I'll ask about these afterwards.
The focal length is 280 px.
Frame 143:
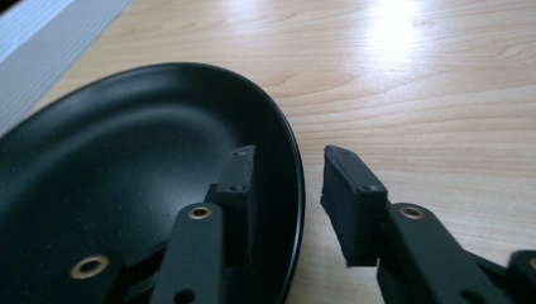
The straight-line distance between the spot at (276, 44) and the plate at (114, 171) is 17.7cm.
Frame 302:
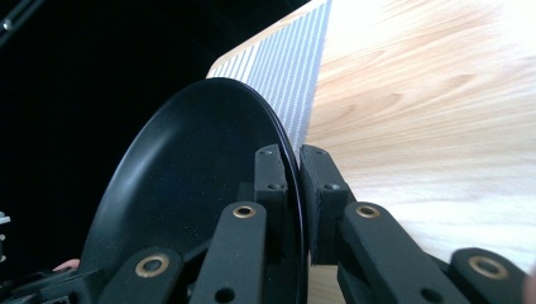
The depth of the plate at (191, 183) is 20.9cm.
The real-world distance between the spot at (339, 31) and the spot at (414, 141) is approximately 19.7cm.
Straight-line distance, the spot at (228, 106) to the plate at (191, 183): 6.8cm.
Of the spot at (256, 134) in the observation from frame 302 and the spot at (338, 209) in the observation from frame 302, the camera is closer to the spot at (338, 209) in the observation from frame 302.
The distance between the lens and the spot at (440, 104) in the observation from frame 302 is 20.5cm.
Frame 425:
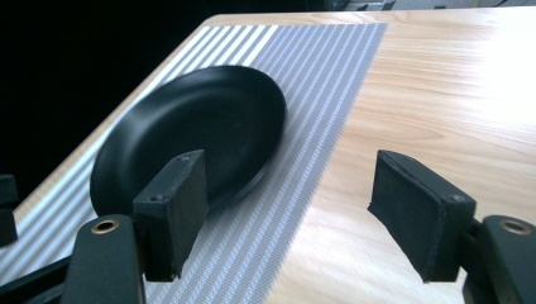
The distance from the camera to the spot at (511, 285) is 4.9cm.
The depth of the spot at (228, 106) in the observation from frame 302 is 18.8cm.
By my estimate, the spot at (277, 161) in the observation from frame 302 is 9.4cm from the camera.
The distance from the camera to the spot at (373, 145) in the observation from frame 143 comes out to 17.1cm.
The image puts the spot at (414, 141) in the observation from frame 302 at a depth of 20.5cm.
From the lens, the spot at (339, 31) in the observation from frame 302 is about 34.1cm away.
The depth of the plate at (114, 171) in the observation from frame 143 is 18.7cm.
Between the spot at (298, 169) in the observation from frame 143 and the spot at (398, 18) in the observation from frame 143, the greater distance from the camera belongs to the spot at (398, 18) in the observation from frame 143.
